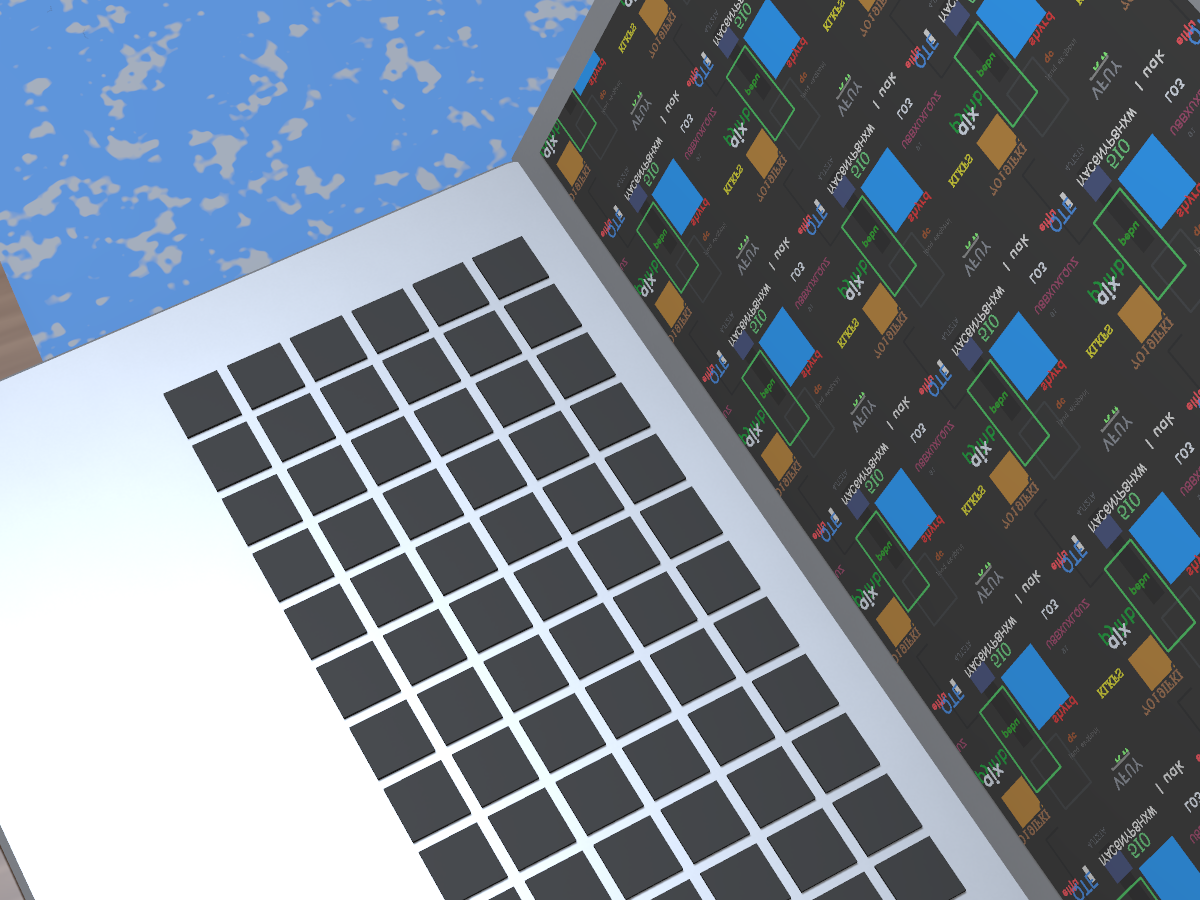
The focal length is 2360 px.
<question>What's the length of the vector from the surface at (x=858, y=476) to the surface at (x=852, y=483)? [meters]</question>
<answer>0.003 m</answer>
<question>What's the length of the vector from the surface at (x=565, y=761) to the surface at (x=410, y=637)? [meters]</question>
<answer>0.053 m</answer>
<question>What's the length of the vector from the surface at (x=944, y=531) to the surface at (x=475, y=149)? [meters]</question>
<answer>0.211 m</answer>
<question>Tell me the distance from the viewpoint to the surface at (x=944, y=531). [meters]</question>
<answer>0.576 m</answer>
